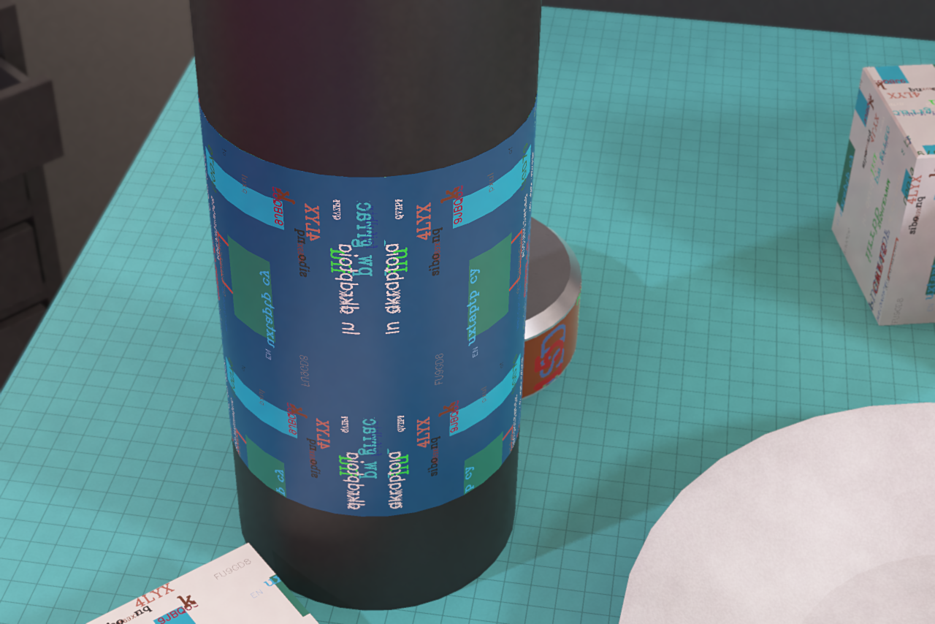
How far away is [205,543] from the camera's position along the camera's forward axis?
504 mm

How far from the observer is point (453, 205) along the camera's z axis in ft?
1.314

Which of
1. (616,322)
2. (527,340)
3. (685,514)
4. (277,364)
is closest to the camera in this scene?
(277,364)

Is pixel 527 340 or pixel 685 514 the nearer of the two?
pixel 685 514

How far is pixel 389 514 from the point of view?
0.459m

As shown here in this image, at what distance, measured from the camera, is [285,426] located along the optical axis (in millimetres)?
446

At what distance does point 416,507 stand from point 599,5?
38.7cm

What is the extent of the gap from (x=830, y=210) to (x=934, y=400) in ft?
0.381

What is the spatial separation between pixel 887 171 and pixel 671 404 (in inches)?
4.54

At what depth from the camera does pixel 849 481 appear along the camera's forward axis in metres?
0.510

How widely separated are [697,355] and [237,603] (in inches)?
7.97

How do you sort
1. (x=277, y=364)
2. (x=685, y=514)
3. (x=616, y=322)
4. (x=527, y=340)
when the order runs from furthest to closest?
1. (x=616, y=322)
2. (x=527, y=340)
3. (x=685, y=514)
4. (x=277, y=364)

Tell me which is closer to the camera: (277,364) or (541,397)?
(277,364)

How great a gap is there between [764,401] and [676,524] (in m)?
0.094

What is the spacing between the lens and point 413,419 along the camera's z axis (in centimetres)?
43.9

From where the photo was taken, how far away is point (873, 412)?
1.713 ft

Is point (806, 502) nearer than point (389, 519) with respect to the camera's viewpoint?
No

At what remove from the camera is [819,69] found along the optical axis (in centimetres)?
74.3

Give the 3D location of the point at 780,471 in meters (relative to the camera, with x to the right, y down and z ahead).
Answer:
(0.098, 0.050, 0.506)

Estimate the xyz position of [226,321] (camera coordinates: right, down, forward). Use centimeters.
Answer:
(-6.7, 0.3, 44.7)

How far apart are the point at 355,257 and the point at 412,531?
0.100 meters

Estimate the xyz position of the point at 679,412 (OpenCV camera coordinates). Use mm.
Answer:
(73, 34, 556)

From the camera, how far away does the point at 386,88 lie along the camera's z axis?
1.225 ft
